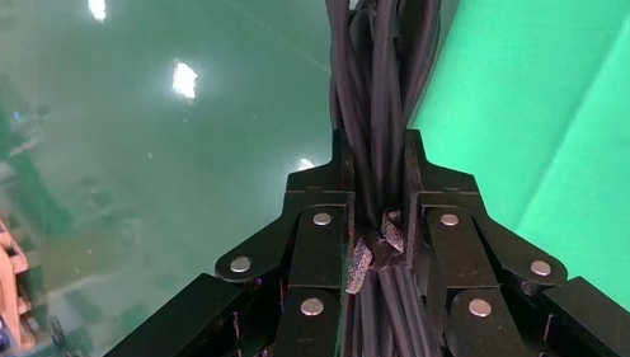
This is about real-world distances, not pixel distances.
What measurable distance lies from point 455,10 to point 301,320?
35.6 centimetres

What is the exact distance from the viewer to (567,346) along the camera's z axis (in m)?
0.097

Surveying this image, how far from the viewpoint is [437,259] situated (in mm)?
109

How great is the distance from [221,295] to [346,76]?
0.069 meters

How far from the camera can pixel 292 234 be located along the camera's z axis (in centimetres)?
12.3

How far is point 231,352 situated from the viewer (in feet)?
0.341

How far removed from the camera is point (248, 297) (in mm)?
107

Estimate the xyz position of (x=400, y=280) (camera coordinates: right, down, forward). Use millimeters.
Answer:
(24, 28, 152)

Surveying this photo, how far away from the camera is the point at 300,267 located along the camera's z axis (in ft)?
0.353

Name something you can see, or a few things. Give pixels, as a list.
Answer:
- black data cable (379, 43)

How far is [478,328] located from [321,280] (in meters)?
0.029

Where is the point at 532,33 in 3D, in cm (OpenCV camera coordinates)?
(14.9, -9.9, 36.4)

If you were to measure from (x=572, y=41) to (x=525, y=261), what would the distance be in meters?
0.290

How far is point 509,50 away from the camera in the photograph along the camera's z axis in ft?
1.241

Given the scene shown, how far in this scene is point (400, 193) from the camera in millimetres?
152
